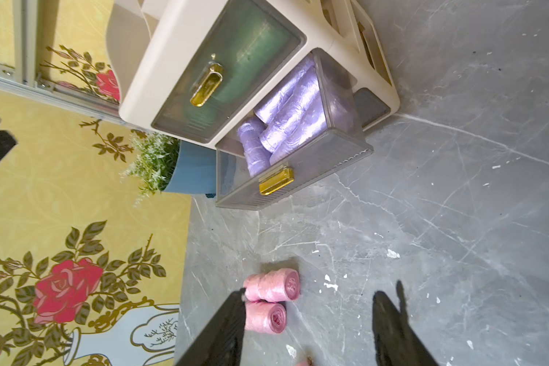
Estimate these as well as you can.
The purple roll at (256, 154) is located 20.8 centimeters from the end effector's fingertips.
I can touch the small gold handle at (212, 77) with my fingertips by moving 8.4 centimeters to the left, 5.3 centimeters up and 17.7 centimeters forward.
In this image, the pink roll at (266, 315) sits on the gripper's left.
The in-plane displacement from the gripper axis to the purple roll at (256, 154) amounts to 5.3 centimeters to the left and 3.1 centimeters down.
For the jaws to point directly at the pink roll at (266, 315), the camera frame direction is down.
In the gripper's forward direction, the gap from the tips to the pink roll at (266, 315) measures 16.4 centimeters.
